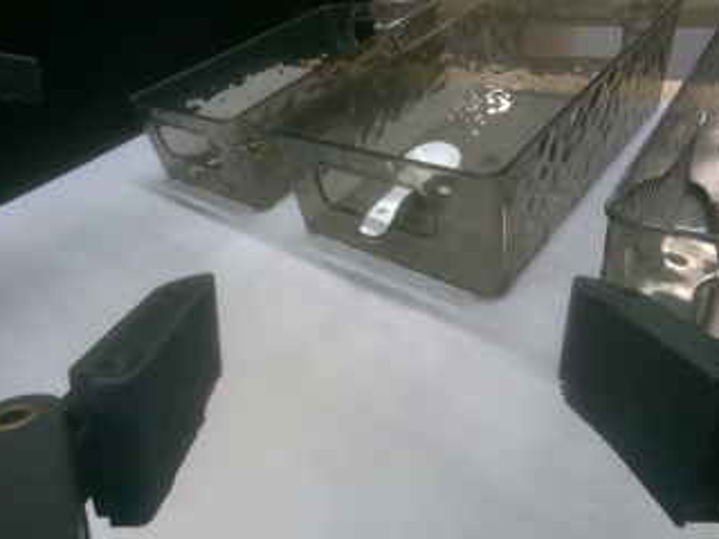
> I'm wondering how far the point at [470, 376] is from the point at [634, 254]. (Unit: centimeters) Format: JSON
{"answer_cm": 8.8}
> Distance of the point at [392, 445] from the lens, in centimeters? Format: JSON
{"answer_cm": 20.9}
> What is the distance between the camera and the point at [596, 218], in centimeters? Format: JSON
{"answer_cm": 29.6}
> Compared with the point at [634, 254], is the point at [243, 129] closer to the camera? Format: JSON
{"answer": false}
